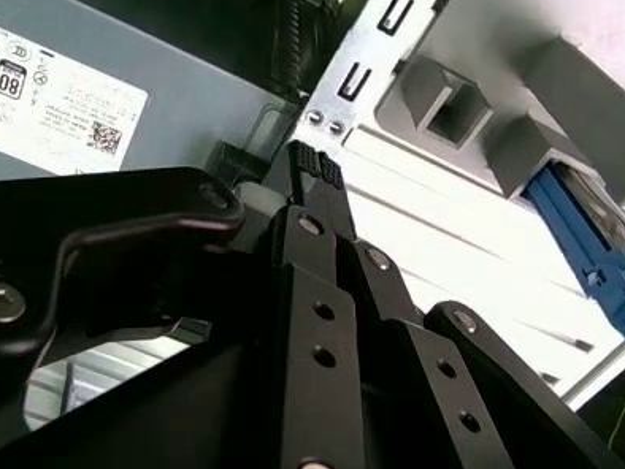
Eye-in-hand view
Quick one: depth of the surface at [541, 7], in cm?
The camera is 33.8 centimeters from the surface at [541, 7].
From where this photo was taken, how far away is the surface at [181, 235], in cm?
Its depth is about 10.3 centimeters.
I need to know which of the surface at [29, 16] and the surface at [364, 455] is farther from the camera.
The surface at [29, 16] is the farther one.
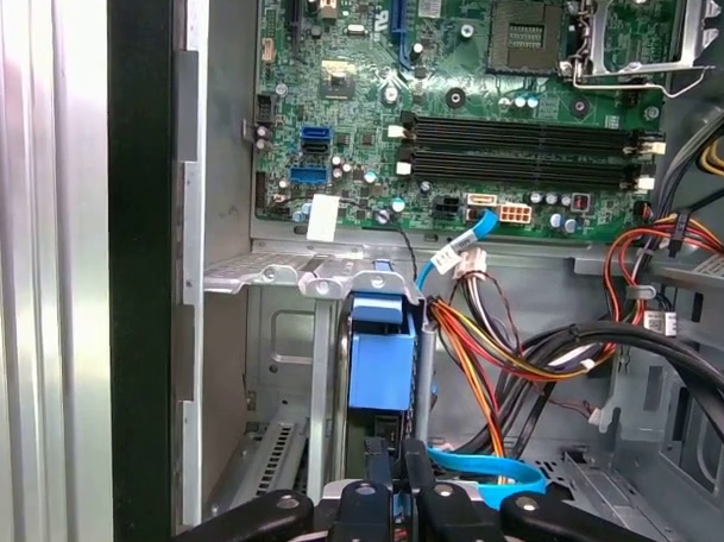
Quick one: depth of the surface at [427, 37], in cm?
The camera is 27.8 centimeters from the surface at [427, 37].
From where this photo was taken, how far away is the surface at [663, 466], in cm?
Its depth is about 26.1 centimeters.
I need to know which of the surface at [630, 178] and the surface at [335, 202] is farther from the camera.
The surface at [630, 178] is the farther one.
